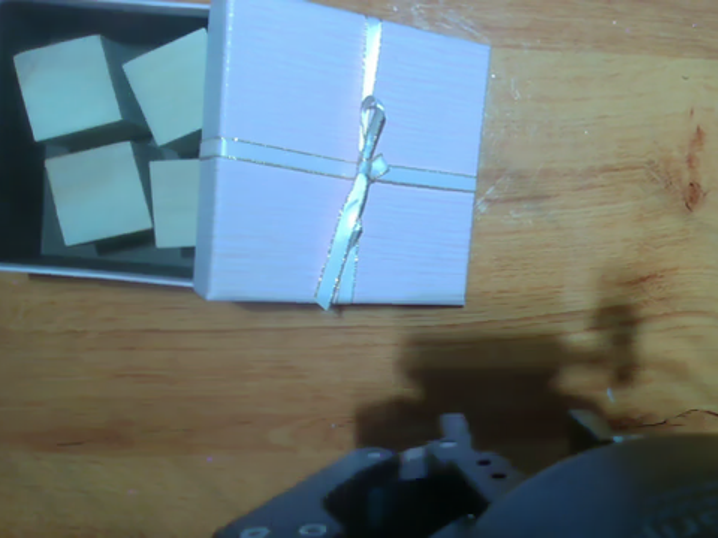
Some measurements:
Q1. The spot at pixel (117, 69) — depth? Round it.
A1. 39 cm.

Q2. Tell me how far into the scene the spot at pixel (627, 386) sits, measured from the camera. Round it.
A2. 42 cm.

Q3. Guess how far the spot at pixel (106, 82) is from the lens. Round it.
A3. 38 cm.

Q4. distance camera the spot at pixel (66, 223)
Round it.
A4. 39 cm.

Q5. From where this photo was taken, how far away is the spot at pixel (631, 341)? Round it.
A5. 42 cm.

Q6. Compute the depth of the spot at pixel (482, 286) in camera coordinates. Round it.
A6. 42 cm.

